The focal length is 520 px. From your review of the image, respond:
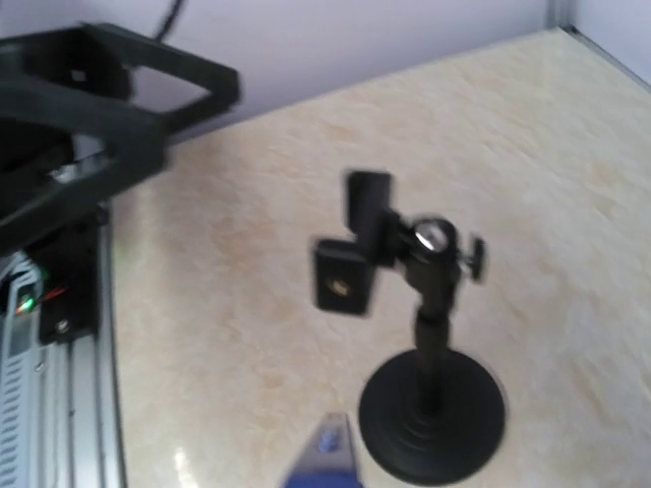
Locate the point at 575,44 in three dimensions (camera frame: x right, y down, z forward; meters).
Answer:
(0.379, -0.298, 0.697)

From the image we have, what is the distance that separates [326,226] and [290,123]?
0.20 meters

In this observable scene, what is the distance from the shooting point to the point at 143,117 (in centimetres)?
13.3

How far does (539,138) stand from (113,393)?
0.53 m

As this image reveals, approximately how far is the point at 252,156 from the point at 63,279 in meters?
0.27

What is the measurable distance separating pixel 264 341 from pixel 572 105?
47.3 cm

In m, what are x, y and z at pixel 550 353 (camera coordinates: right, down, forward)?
(0.191, 0.090, 0.404)

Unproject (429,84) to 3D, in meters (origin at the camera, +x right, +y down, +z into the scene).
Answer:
(0.148, -0.216, 0.678)

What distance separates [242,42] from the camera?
0.66 m

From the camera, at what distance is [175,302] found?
506 millimetres

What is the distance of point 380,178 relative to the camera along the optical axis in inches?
9.72

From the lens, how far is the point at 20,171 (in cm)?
17.8

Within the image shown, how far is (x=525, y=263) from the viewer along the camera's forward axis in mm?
466

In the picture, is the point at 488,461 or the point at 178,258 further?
the point at 178,258

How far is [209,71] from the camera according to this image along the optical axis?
220 millimetres

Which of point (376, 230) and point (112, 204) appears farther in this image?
point (112, 204)

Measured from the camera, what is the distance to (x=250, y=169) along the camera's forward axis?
62.0 centimetres

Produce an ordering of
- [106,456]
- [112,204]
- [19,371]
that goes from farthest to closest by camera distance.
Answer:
1. [112,204]
2. [19,371]
3. [106,456]

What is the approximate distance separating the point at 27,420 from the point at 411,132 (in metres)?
0.52

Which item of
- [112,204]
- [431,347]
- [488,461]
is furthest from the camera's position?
[112,204]

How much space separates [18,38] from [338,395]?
0.34 m

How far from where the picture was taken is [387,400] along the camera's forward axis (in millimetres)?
391
